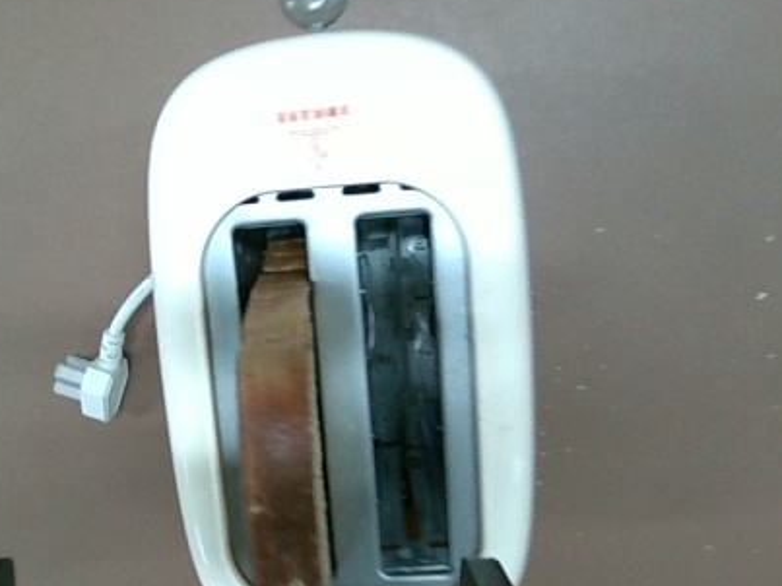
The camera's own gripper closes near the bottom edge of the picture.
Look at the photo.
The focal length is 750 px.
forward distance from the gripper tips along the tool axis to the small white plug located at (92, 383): 24.9cm
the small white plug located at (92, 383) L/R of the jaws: left
